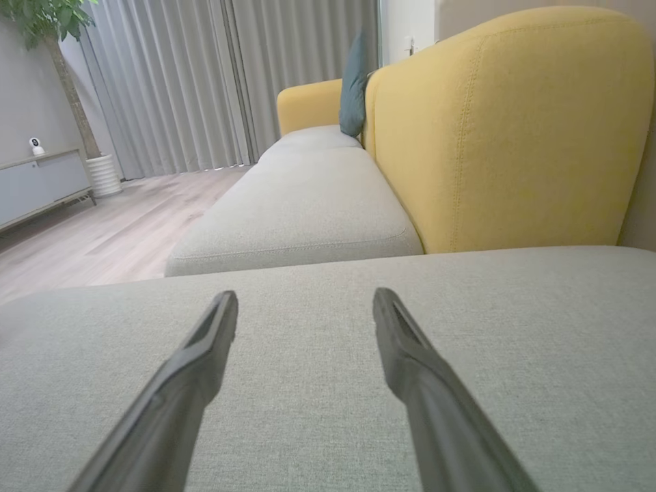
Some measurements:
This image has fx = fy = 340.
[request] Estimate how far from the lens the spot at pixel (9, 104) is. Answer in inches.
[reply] Approximately 98.3 inches.
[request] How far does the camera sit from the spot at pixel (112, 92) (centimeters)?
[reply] Approximately 360.1 centimeters.
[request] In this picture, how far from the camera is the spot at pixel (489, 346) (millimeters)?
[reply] Approximately 303 millimeters.
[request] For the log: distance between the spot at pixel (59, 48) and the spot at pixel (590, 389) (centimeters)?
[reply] Approximately 409.6 centimeters.
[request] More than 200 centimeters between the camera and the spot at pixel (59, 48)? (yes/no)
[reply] Yes.
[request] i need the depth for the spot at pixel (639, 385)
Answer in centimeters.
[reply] Approximately 25.5 centimeters.
